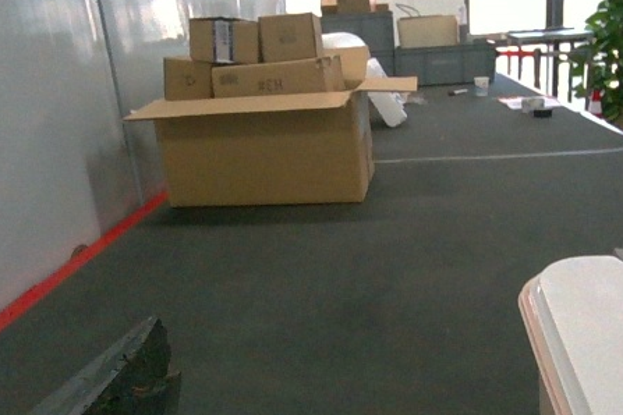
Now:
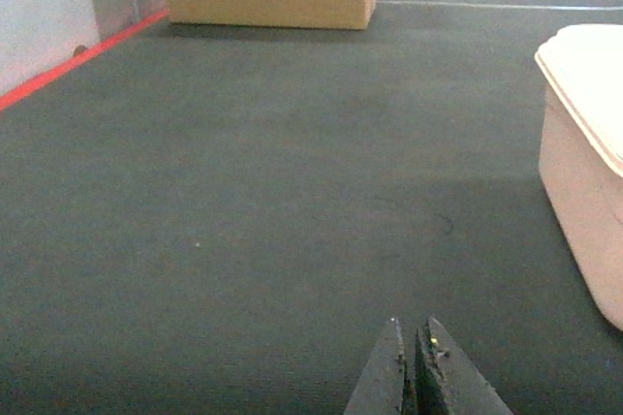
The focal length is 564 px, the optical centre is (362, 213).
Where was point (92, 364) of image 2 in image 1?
out of view
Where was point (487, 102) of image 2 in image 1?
[485, 297]
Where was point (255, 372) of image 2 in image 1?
out of view
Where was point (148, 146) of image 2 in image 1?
hidden
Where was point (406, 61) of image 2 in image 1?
[402, 243]
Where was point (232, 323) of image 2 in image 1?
out of view
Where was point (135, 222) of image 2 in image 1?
out of view
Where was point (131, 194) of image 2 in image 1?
out of view
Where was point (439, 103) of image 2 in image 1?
[435, 303]
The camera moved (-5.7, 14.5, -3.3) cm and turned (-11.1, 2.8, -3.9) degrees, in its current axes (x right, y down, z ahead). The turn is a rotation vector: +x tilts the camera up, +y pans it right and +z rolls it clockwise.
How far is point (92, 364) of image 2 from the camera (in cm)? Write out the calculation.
Match in image 1: out of view, so can't triangulate
Depth by eye ≈ 40.3 cm
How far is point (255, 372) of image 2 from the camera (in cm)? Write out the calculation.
Match in image 1: out of view, so can't triangulate
Depth by eye ≈ 40.0 cm
